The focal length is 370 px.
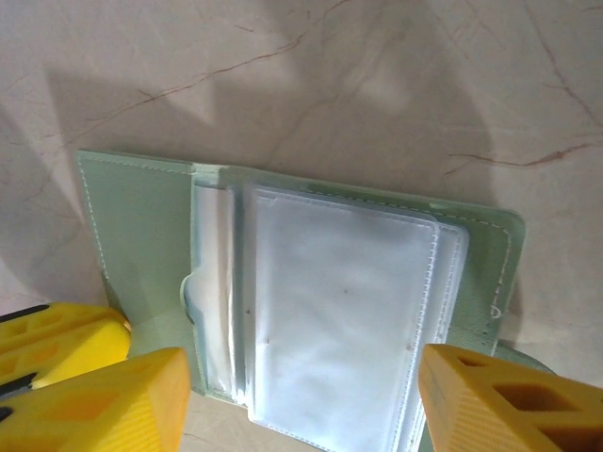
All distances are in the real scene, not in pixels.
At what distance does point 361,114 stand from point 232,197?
2.01 inches

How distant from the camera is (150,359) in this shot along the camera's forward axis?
0.275ft

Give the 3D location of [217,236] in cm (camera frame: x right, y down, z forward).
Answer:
(-2.9, 0.3, 13.4)

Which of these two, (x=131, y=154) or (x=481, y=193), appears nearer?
(x=481, y=193)

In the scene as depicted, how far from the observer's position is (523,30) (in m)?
0.084

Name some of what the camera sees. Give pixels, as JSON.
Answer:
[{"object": "clear sleeves", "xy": [349, 311]}]

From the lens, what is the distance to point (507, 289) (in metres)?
0.101

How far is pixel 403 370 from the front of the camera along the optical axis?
11.5 centimetres

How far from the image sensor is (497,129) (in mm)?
92

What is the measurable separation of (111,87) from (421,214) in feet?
0.402

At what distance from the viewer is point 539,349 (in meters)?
0.103

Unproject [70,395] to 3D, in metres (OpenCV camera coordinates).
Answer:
(-0.044, 0.032, 0.070)

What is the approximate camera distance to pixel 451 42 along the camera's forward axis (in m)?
0.090

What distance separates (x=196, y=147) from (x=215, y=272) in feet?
0.152

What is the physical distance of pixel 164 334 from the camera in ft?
0.561

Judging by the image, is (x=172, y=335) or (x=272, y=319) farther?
(x=172, y=335)

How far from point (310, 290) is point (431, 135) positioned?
5.9cm

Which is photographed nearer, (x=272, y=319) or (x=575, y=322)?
(x=575, y=322)
